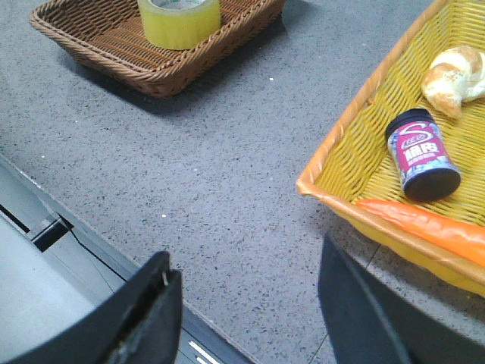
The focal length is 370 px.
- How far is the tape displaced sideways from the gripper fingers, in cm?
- I'd say 8.9 cm to the left.
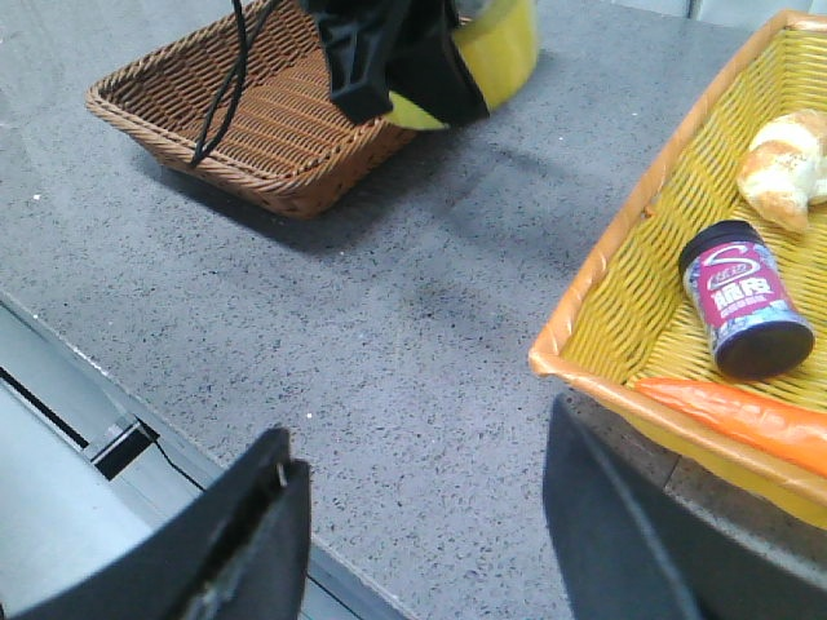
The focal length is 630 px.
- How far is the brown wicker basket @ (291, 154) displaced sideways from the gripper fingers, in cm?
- I'd say 10.3 cm to the left.
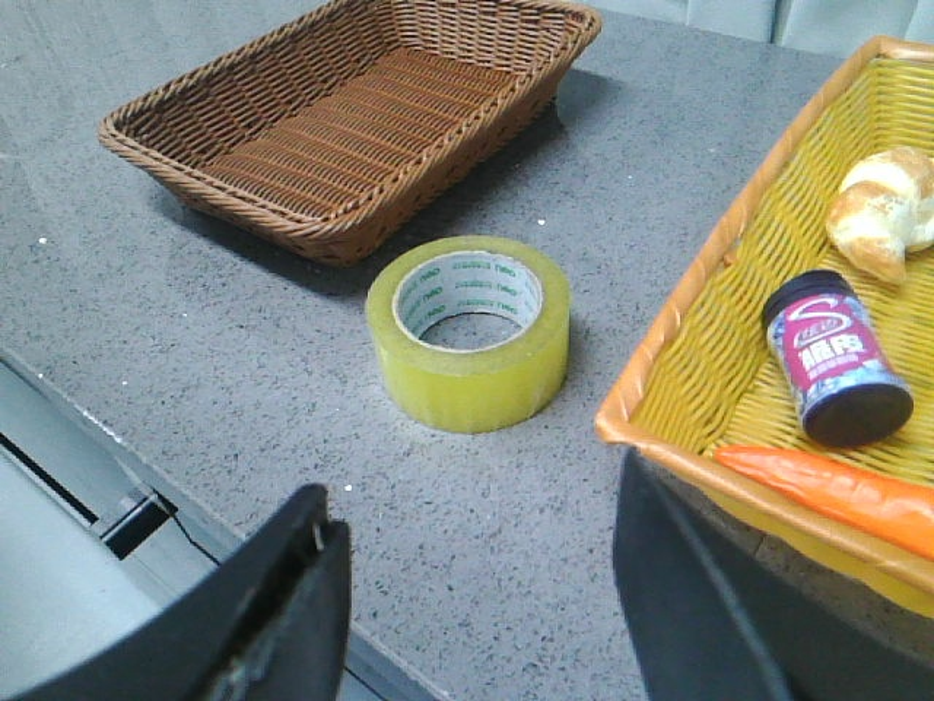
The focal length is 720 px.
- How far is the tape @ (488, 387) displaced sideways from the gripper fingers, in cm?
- I'd say 0.8 cm to the right.
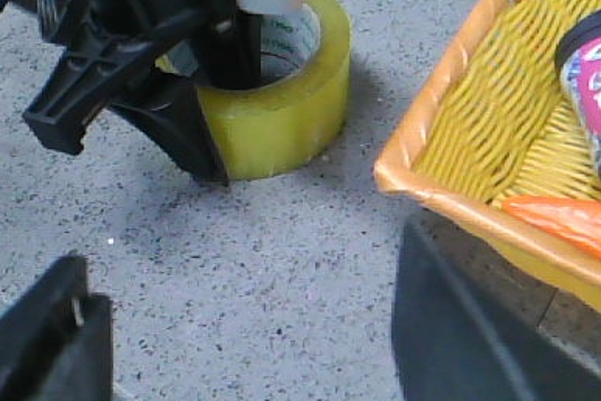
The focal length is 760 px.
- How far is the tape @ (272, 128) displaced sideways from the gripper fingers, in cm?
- I'd say 1.4 cm to the right.
